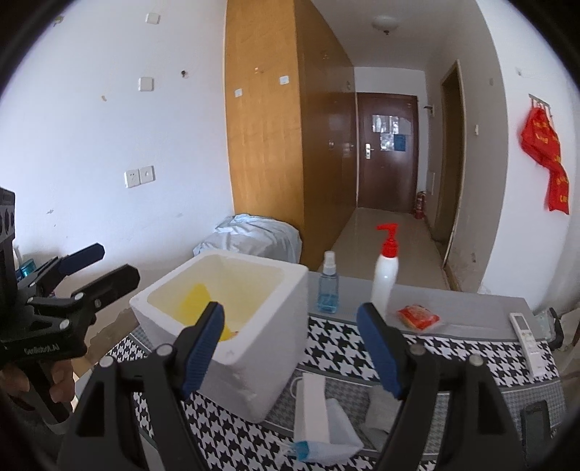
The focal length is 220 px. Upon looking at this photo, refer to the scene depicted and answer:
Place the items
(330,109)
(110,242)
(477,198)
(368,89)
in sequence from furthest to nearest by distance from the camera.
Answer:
(368,89)
(330,109)
(477,198)
(110,242)

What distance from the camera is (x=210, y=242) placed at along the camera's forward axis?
1.382 meters

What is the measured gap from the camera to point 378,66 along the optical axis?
253.8 centimetres

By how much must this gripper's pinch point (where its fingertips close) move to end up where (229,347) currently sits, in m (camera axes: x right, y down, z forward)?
(-0.054, 0.051, 0.044)

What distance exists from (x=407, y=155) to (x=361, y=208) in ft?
4.136

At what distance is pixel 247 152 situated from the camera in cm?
146.1

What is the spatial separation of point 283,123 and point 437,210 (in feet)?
7.201

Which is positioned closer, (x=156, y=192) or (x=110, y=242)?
(x=110, y=242)

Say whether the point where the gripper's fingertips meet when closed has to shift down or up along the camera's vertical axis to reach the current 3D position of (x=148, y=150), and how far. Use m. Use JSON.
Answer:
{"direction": "up", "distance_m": 0.548}

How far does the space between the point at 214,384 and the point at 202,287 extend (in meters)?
0.163

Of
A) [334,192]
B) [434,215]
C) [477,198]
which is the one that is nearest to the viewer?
[477,198]

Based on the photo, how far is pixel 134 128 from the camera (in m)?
0.809

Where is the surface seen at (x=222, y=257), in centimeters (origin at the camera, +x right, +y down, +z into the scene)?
(-10.7, 1.7, 33.6)

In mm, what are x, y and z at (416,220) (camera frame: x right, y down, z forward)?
(2007, -421, 3112)

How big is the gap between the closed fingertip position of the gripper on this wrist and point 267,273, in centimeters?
18.1

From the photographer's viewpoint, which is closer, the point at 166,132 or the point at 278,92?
the point at 166,132

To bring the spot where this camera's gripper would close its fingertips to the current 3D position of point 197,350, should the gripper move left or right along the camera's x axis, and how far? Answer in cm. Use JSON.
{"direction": "left", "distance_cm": 3.9}

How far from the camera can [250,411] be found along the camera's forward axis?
0.656 feet

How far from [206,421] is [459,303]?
1.825 feet

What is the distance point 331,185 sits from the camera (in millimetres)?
2067

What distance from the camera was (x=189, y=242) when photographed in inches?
52.76

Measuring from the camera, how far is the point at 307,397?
9.20 inches

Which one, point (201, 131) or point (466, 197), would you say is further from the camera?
point (466, 197)

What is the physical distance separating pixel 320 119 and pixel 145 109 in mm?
1274

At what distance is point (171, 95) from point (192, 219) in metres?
0.813

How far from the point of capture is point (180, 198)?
121.2cm

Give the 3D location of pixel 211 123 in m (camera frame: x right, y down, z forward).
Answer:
(-0.541, -0.848, 1.296)
